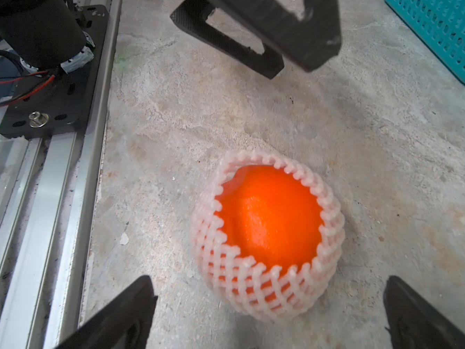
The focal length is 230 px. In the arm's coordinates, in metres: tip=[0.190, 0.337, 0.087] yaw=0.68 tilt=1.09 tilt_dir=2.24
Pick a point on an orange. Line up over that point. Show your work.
Orange: at (271, 217)
Going straight down, the gripper lands at: (265, 292)
Offset right in the picture ≈ 0.003 m
Offset up in the picture ≈ 0.030 m
Picture right, in the arm's axes = (cos(yaw), sin(yaw)) = (cos(0.68), sin(0.68)) = (0.778, 0.629)
Picture up, in the arm's axes = (-sin(yaw), cos(yaw)) = (-0.629, 0.778)
Move = offset right × picture right + offset up × picture up = 0.003 × (0.778, 0.629) + 0.030 × (-0.629, 0.778) = (-0.017, 0.025) m
Target = tip + move = (0.190, 0.337) + (-0.017, 0.025) = (0.173, 0.362) m
Length of the move = √((-0.017)² + 0.025²) = 0.030 m
Already lined up (within 0.02 m)? 0.030 ≥ 0.02, so no
